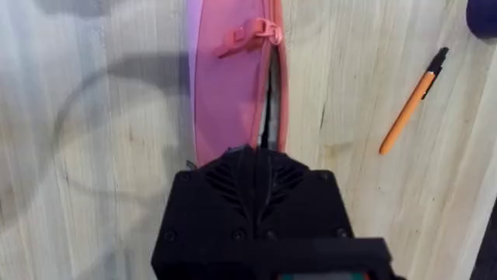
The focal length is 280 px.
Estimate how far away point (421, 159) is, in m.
0.384
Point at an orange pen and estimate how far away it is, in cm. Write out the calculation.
Position in the image: (411, 101)
Opposite edges: (382, 154), (447, 47)
Span in the image = sqrt((447 - 382)**2 + (154 - 47)**2) = 125 px
Real span ~ 14.7 cm
Distance = focal length * real span / span in the image = 280 * 14.7 / 125 = 32.9 cm
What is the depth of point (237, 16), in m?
0.216
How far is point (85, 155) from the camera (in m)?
0.284
